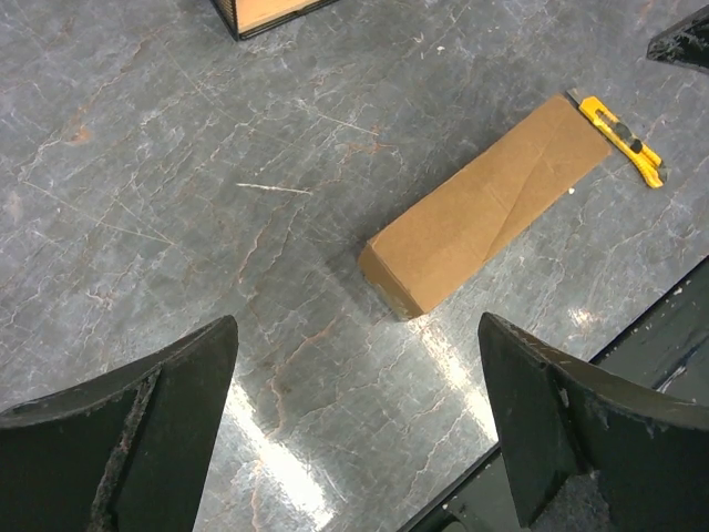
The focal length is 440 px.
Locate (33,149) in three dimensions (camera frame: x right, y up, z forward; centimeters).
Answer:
(-27.3, 9.9, 35.9)

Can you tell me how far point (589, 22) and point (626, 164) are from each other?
17.2 cm

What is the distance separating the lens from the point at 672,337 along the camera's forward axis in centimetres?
45.8

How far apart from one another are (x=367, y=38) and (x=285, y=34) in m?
0.082

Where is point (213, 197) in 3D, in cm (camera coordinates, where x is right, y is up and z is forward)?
(-13.1, 6.2, 38.3)

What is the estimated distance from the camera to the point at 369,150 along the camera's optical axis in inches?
16.51

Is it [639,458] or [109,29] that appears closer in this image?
[639,458]

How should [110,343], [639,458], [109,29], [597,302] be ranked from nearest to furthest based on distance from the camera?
[639,458]
[110,343]
[109,29]
[597,302]

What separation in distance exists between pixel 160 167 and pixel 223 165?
0.175 feet

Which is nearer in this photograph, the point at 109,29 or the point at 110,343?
the point at 110,343

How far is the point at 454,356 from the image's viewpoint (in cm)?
40.9

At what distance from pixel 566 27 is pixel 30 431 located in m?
0.590

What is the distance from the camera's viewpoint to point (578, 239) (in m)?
0.453

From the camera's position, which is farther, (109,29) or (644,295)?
(644,295)

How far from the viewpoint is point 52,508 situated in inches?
2.61

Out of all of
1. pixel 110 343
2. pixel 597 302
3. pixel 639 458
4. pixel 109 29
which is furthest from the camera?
pixel 597 302

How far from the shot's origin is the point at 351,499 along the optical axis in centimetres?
37.3

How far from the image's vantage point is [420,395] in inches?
15.63

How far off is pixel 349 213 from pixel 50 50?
0.966ft

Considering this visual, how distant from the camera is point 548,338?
43.1 centimetres

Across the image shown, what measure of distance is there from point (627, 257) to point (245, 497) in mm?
444

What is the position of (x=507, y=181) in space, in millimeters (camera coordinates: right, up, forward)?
(122, 72, 360)

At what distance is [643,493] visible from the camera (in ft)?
0.222
